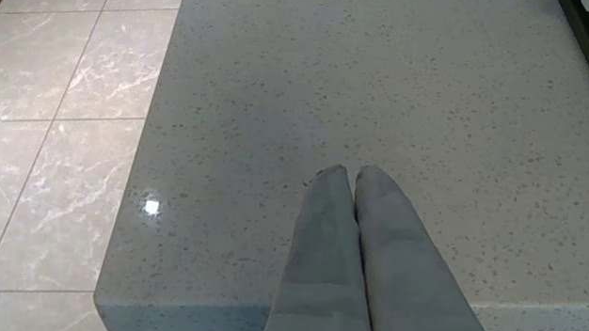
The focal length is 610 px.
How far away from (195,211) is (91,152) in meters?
1.405

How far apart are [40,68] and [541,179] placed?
1.917m

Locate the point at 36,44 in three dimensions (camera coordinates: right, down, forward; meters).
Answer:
(-0.876, -0.406, 2.121)

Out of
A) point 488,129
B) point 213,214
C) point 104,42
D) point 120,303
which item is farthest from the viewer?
point 104,42

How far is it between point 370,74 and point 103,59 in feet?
5.632

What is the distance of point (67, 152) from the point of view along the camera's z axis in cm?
169.9

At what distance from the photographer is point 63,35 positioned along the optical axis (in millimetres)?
2155

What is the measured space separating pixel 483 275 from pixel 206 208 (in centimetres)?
17.0

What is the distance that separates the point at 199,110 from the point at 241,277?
0.514 ft

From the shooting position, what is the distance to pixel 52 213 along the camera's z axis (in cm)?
152.9

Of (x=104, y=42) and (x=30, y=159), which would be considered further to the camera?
(x=104, y=42)

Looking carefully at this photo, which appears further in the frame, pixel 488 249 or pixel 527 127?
pixel 527 127

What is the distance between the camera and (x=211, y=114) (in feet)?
1.478

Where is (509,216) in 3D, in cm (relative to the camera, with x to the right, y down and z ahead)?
(13.1, 3.2, 37.2)

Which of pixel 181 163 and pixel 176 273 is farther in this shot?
pixel 181 163

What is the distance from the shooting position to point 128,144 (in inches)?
67.55

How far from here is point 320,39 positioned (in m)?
0.519

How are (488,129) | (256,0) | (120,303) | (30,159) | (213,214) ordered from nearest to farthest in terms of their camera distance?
(120,303), (213,214), (488,129), (256,0), (30,159)

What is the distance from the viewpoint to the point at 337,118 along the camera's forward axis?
44.4 cm

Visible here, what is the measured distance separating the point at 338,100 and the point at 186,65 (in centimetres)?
12.7

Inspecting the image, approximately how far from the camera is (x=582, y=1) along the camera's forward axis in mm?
464

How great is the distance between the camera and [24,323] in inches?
50.97

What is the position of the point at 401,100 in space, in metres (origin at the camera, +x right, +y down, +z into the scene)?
(0.078, -0.047, 0.458)
